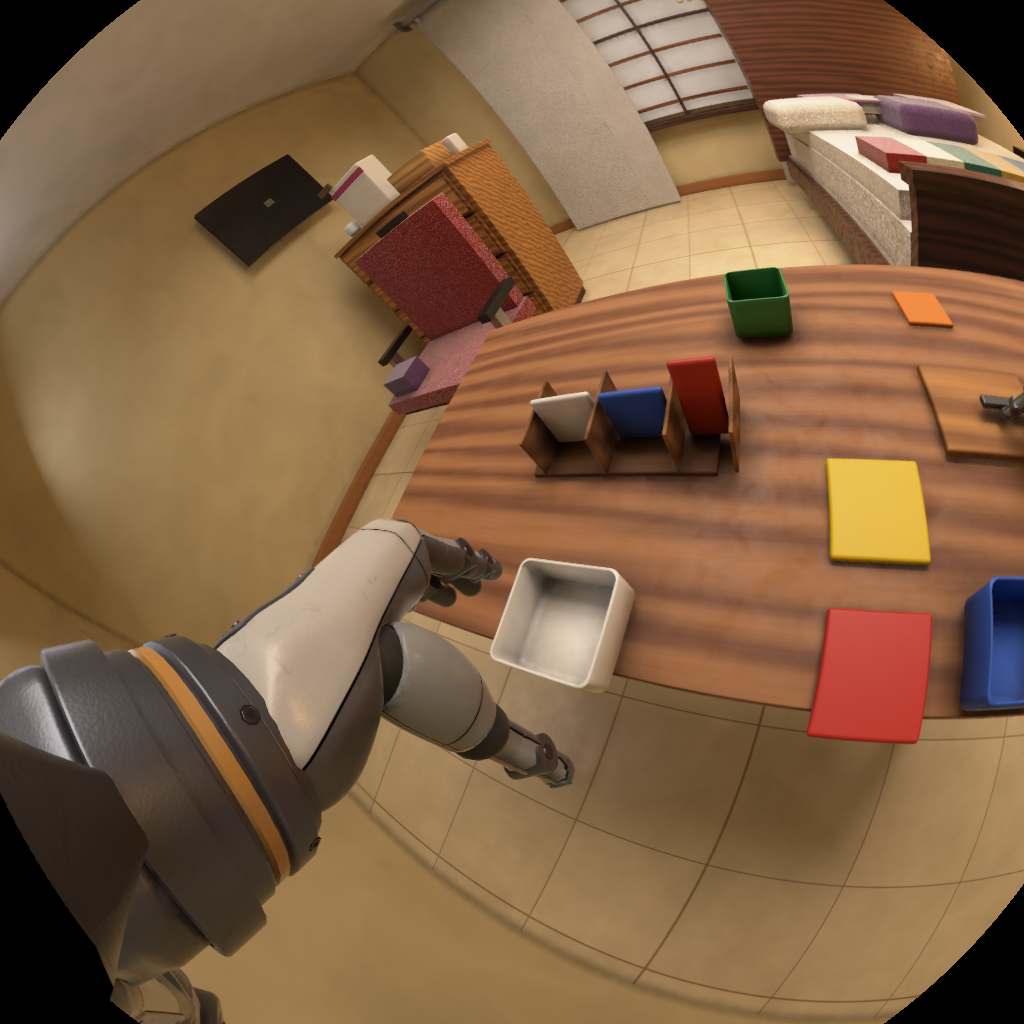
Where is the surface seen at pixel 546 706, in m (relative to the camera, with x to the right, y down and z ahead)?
(0.112, 0.632, 1.127)

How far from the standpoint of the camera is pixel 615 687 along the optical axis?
3.414 ft

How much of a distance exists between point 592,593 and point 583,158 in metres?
3.798

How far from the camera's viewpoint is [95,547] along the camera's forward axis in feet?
3.930

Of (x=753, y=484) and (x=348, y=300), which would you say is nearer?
(x=753, y=484)

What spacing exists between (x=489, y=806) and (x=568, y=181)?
4.388 m

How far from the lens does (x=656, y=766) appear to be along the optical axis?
2.776 feet

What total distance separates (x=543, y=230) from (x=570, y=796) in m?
2.754

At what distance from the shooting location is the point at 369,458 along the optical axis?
101.33 inches

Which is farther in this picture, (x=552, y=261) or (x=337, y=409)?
(x=337, y=409)

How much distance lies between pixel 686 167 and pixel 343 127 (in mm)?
3161

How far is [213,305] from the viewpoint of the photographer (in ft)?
5.373

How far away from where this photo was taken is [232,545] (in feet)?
6.297

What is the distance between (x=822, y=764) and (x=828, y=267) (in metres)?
1.087

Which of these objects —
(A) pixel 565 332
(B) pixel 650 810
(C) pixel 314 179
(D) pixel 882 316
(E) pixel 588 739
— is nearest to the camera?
(D) pixel 882 316

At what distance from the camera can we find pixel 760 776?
26.46 inches

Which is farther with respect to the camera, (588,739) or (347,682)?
(588,739)

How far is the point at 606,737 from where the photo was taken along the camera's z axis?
0.971 m

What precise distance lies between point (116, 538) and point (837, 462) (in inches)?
107.83

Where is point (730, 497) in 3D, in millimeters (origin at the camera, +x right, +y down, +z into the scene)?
(204, -14, 316)

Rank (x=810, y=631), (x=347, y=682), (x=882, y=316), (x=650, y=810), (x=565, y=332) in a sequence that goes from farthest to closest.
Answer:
1. (x=650, y=810)
2. (x=565, y=332)
3. (x=882, y=316)
4. (x=810, y=631)
5. (x=347, y=682)

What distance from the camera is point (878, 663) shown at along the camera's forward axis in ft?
0.557

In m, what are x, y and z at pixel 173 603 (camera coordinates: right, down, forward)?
(-2.015, 0.545, 1.593)
